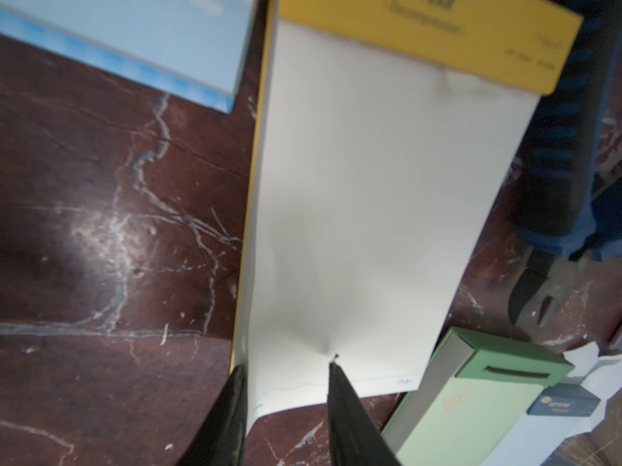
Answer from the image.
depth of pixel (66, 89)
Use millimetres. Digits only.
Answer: 59
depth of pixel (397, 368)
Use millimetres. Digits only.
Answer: 134
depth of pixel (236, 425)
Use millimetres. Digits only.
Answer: 73
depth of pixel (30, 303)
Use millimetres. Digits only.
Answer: 74
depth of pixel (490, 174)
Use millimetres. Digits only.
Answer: 107
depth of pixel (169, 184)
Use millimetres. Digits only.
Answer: 76
